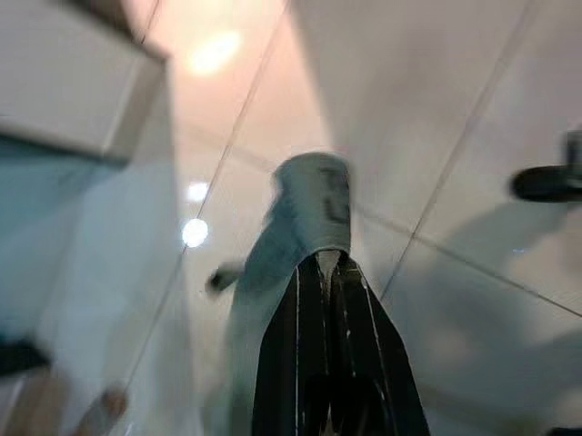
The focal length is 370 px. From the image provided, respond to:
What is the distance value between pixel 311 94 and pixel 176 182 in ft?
1.397

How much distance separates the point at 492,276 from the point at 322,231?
783 millimetres

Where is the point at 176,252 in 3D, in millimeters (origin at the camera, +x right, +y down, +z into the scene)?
(-314, 100, 994)

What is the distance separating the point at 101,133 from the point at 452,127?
2.866ft

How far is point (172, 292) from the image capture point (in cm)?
99.3

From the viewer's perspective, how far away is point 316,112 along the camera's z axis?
88.8cm

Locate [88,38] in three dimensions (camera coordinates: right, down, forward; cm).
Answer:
(-47.7, -41.4, 85.8)

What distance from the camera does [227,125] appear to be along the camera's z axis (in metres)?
0.955

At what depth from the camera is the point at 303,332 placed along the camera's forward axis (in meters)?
0.075

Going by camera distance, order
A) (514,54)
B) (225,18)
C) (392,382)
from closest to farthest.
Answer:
(392,382)
(514,54)
(225,18)

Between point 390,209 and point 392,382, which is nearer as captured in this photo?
point 392,382

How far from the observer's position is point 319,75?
2.916ft

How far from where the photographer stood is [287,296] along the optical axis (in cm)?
8.5

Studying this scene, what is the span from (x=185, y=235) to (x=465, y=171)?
0.700m

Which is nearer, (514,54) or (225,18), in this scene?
(514,54)

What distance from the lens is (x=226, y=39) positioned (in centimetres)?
96.3

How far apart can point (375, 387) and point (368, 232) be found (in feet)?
2.567

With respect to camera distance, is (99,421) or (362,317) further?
(99,421)

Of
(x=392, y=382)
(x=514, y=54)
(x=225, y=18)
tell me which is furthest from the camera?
(x=225, y=18)

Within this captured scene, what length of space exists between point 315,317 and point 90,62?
1.020 meters

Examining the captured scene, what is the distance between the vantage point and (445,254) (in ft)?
2.586

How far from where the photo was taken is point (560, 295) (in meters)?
0.720

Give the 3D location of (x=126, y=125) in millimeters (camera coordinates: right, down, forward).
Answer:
(-478, -259, 1057)
